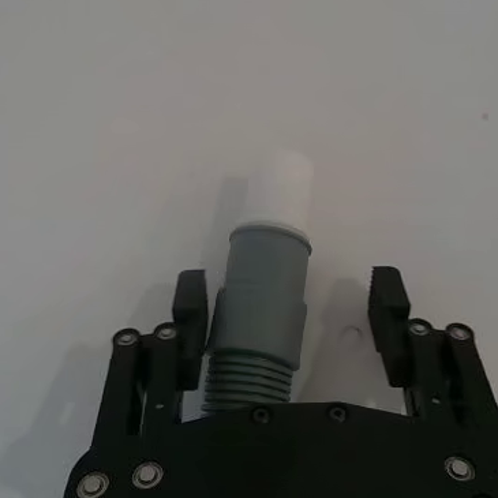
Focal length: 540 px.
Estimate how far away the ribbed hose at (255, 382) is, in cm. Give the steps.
Physical size ≈ 2.3 cm
Edge pixels: (206, 382), (291, 382)
Size in the image = 291 - 206 = 85 px
Distance = focal length · physical size / size in the image = 540 · 2.3 / 85 = 14.6 cm
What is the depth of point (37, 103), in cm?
19.8
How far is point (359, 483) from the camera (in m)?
0.092
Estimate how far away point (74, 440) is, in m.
0.155
